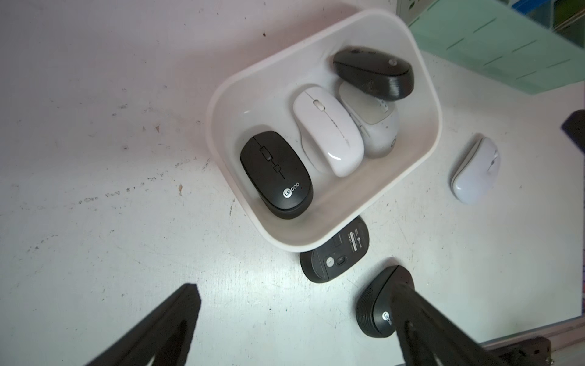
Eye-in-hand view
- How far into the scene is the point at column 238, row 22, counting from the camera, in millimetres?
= 234
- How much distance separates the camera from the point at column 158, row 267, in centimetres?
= 21.2
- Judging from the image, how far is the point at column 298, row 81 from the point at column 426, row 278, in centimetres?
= 32.8
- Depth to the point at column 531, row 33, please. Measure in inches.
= 10.0
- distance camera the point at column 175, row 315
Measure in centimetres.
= 8.1
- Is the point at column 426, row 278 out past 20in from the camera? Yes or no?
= No
